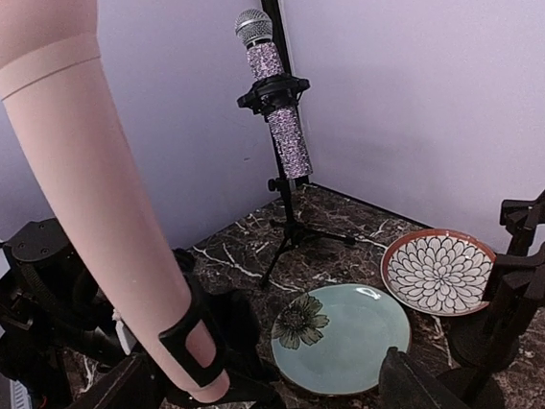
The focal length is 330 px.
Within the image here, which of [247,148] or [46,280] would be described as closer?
[46,280]

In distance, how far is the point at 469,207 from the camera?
0.549 meters

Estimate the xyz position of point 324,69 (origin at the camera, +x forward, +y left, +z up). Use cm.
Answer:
(69.1, -11.8, 30.2)

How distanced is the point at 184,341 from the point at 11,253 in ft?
0.545

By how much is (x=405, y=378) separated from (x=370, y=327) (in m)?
0.394

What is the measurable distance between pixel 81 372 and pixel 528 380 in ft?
2.208

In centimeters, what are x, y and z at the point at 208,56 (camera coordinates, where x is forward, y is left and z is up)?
(66.8, 14.0, 32.7)

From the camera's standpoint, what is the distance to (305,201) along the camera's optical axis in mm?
800

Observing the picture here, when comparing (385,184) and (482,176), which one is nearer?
(482,176)

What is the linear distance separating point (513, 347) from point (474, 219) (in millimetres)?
275

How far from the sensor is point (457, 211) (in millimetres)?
576

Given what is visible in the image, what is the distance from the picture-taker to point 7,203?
48.8 cm

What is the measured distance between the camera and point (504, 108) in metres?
0.420

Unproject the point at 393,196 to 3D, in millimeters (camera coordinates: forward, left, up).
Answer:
(695, -269, 18)

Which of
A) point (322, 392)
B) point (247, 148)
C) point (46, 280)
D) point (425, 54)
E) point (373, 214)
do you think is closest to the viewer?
point (46, 280)

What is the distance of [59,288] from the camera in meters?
0.198

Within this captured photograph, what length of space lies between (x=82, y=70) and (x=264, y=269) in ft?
1.822

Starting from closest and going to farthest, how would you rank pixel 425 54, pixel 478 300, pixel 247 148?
pixel 478 300 < pixel 425 54 < pixel 247 148

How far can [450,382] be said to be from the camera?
325mm

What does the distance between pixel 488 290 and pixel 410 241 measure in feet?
1.144

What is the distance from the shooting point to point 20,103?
0.231 feet

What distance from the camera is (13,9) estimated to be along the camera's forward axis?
5.6 centimetres
